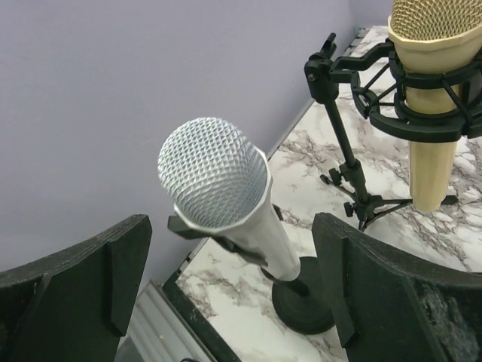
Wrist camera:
Pushing the clip stand @ (302,308) to the microphone @ (435,34) moves it, in depth from the camera, closer
The small tripod stand @ (324,90) is, relative to the gripper in this image, on the right.
Horizontal move in the image needed to bring the clip stand @ (302,308) to the microphone @ (435,34): right.
Relative to the clip stand @ (302,308), the small tripod stand @ (324,90) in camera depth is closer.
